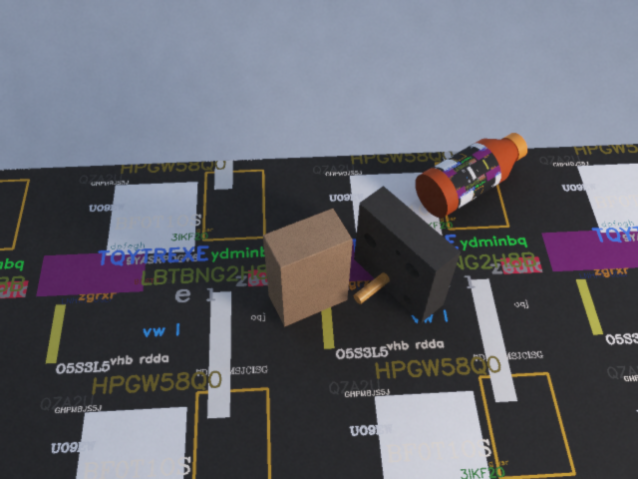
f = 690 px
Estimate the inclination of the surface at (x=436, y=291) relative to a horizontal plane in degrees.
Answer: 90°.
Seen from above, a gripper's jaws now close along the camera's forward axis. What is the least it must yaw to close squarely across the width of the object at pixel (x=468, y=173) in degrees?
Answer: 35°.
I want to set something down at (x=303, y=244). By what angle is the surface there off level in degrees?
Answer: 0°.
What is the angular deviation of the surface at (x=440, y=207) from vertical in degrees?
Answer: 0°.
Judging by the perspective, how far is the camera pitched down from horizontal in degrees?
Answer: 56°.
